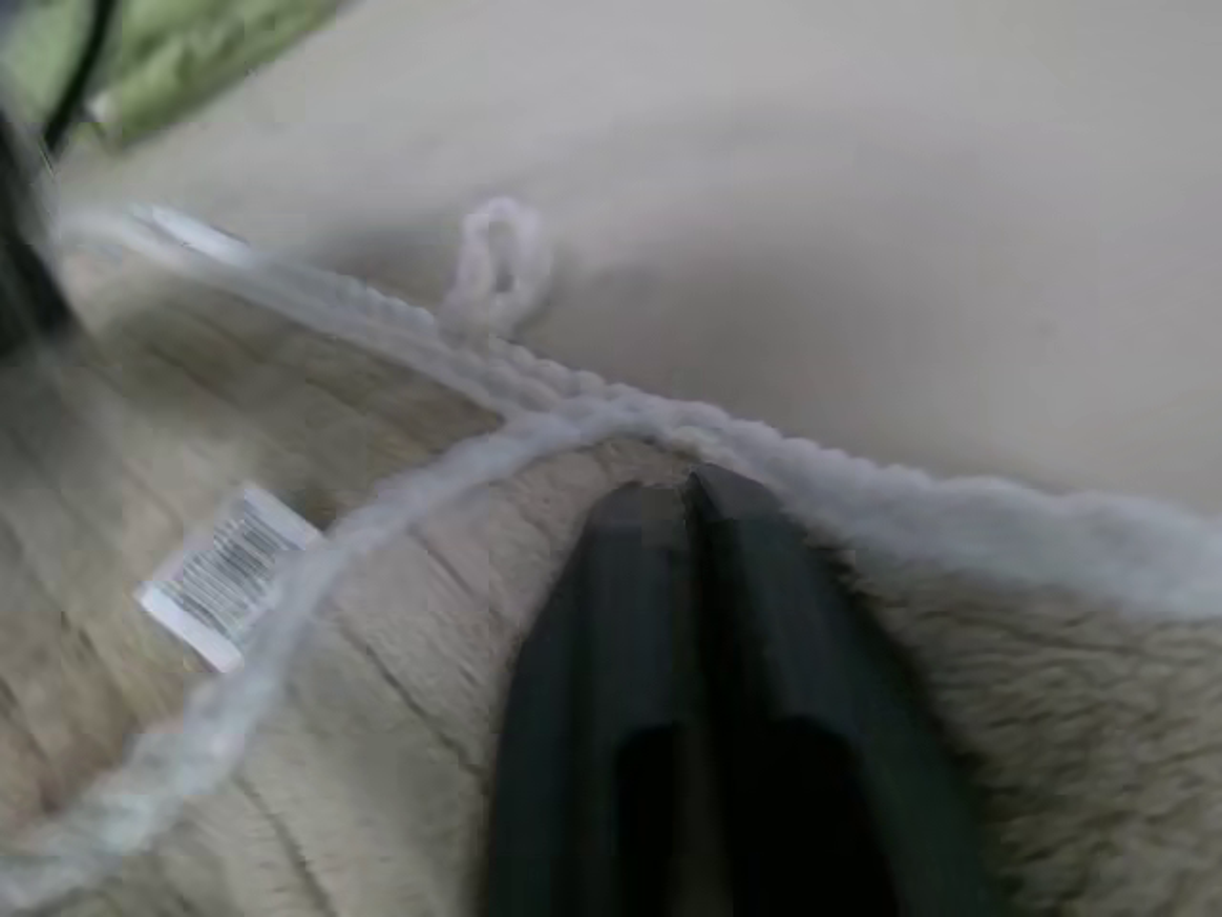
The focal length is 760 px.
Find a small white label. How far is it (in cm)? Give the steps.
Position in the image: (210, 593)
Edges: (180, 636), (284, 507)
Apparent size = sqrt((284 - 180)^2 + (636 - 507)^2) = 166 px
Real size ≈ 2.4 cm
Distance = focal length * real size / apparent size = 760 * 2.4 / 166 = 11.0 cm
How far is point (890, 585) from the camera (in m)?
0.08
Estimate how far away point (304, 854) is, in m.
0.08
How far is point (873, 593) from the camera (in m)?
0.08
